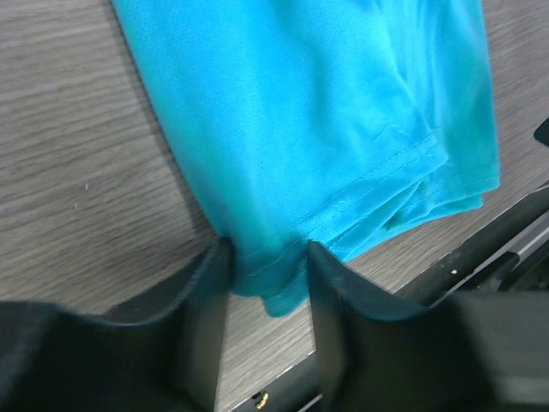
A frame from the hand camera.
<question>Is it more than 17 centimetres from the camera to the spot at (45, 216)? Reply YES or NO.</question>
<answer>NO</answer>
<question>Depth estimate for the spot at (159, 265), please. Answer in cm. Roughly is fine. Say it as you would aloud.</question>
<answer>Fourteen centimetres</answer>
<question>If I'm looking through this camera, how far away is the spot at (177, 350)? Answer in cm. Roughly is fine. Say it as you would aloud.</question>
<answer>Six centimetres</answer>
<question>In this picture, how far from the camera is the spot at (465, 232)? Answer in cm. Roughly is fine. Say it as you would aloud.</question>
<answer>Twenty-four centimetres</answer>
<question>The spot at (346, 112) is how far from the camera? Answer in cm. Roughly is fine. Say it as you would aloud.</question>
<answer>Sixteen centimetres</answer>
